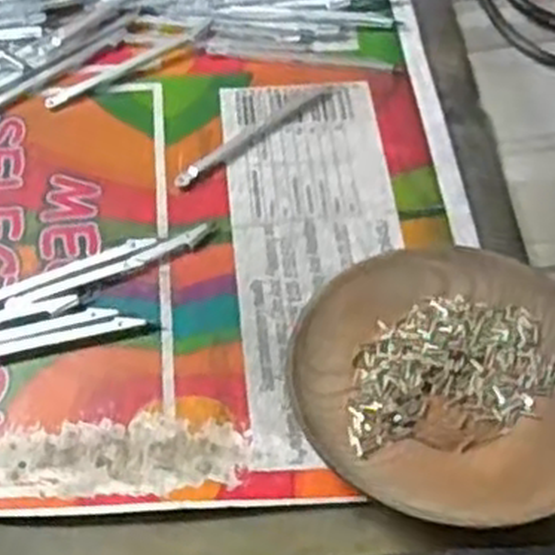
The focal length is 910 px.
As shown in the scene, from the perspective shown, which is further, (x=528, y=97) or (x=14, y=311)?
(x=528, y=97)

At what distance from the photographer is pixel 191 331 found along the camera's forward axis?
1.176ft

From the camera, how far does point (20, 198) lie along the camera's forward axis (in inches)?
15.69

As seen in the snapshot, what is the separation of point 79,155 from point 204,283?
95 millimetres

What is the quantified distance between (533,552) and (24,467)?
0.576 ft

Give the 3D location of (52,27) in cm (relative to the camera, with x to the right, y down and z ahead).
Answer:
(-11.3, -12.4, 45.8)

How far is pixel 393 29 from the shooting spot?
47.6 centimetres

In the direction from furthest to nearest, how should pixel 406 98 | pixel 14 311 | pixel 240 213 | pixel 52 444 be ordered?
1. pixel 406 98
2. pixel 240 213
3. pixel 14 311
4. pixel 52 444

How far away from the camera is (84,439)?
1.064 feet

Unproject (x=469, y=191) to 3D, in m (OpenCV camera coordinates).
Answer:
(0.082, -0.037, 0.412)

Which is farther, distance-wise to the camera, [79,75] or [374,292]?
[79,75]

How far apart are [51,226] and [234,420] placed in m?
0.12

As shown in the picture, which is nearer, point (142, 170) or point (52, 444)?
point (52, 444)

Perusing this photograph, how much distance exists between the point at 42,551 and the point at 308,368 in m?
0.12

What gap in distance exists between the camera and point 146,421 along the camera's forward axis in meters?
0.33

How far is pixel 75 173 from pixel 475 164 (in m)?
0.18

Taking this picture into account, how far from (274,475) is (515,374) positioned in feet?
0.32

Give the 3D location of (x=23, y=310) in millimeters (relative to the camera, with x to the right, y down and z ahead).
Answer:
(-102, 13, 358)

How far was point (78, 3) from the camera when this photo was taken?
46.6 centimetres

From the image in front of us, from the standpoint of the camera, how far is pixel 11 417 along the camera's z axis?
329mm

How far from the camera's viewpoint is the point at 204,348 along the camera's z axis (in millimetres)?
354

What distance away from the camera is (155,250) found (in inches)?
15.00

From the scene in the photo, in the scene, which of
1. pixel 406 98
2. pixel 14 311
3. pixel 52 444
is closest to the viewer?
pixel 52 444
